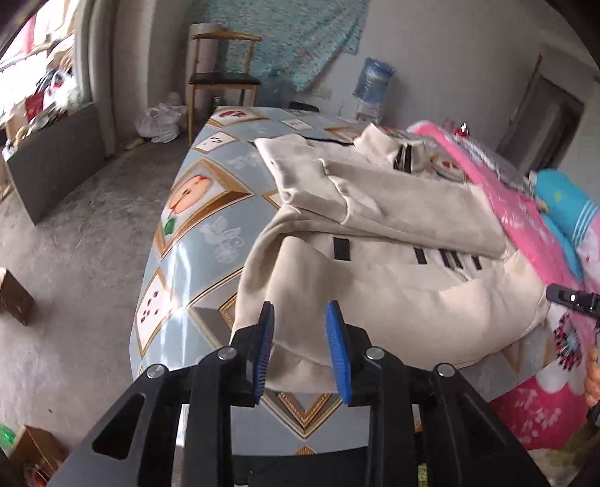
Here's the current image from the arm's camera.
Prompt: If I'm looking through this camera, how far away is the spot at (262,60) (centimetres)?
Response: Looks like 143 cm.

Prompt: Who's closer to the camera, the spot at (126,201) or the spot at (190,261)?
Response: The spot at (190,261) is in front.

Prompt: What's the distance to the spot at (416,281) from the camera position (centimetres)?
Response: The depth is 23 cm.

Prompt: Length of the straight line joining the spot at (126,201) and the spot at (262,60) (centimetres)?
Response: I get 146 cm.

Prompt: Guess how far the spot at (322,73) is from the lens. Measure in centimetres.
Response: Estimated at 157 cm.

